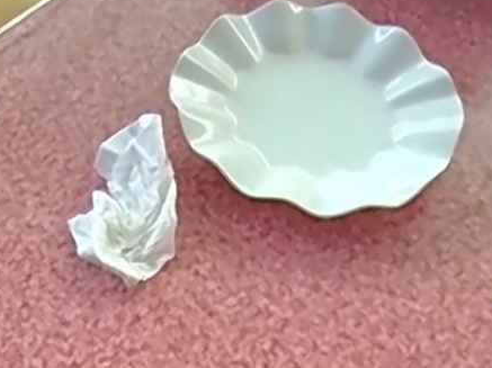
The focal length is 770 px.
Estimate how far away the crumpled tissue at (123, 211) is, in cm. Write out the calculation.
Opposite edges: (125, 126), (130, 285)
Real span ≈ 9.5 cm
Apparent span = √((130 - 125)² + (285 - 126)²) = 159 px
Depth = focal length · real span / apparent span = 770 · 9.5 / 159 = 46.0 cm
